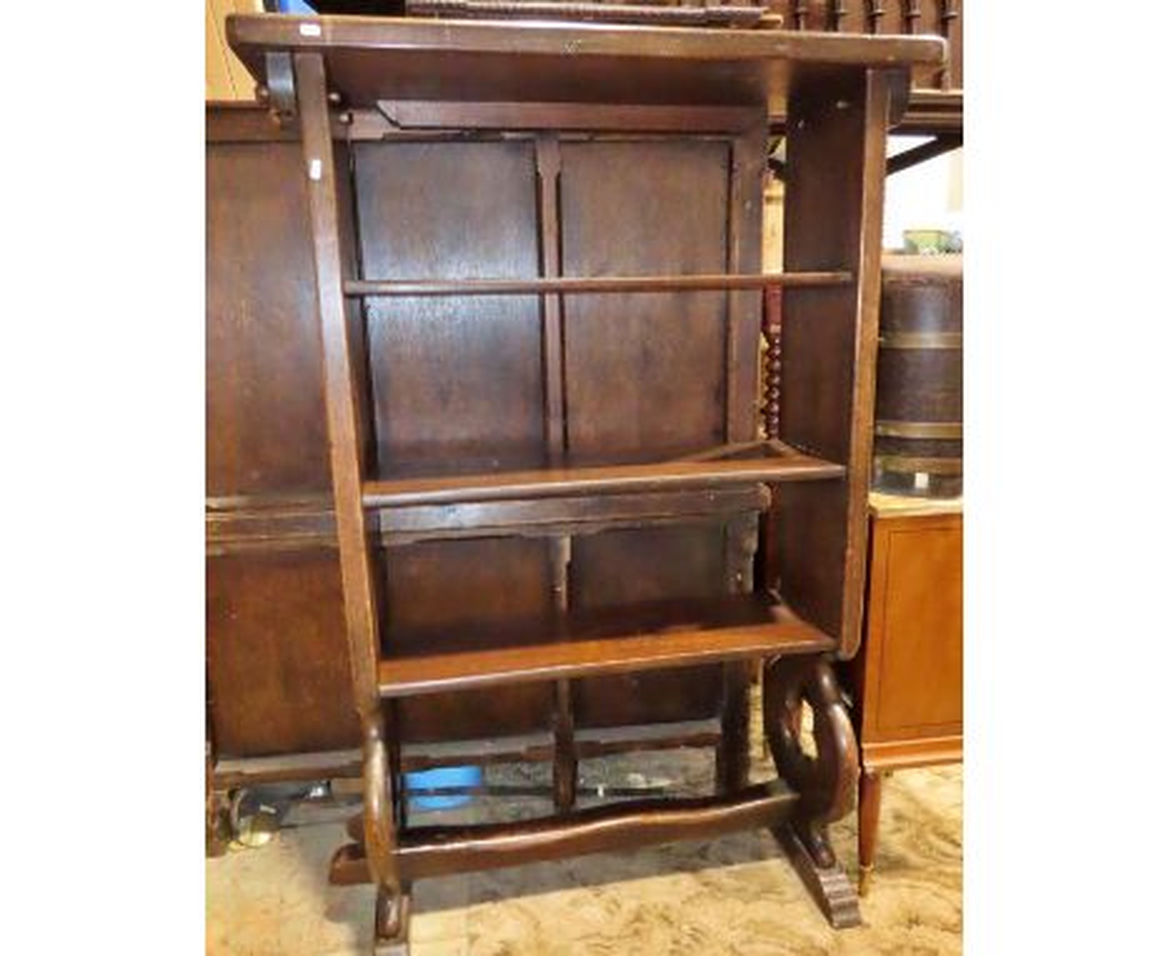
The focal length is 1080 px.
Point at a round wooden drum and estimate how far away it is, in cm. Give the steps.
Pixel: (919, 379)
Opposite edges: (917, 494), (924, 256)
Apparent size = sqrt((924 - 917)^2 + (494 - 256)^2) = 238 px
Physical size ≈ 35.5 cm
Depth = focal length * physical size / apparent size = 1080 * 35.5 / 238 = 161.1 cm
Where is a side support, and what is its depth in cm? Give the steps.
Pixel: (834, 341)
Opposite edges: (839, 651), (844, 76)
Apparent size = sqrt((844 - 839)^2 + (651 - 76)^2) = 575 px
Physical size ≈ 83.2 cm
Depth = focal length * physical size / apparent size = 1080 * 83.2 / 575 = 156.3 cm
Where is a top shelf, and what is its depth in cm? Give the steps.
Pixel: (564, 61)
Opposite edges: (233, 46), (939, 66)
Apparent size = sqrt((939 - 233)^2 + (66 - 46)^2) = 706 px
Physical size ≈ 89.4 cm
Depth = focal length * physical size / apparent size = 1080 * 89.4 / 706 = 136.8 cm
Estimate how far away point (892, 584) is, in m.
1.620
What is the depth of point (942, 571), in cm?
161.9
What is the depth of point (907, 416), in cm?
162.9
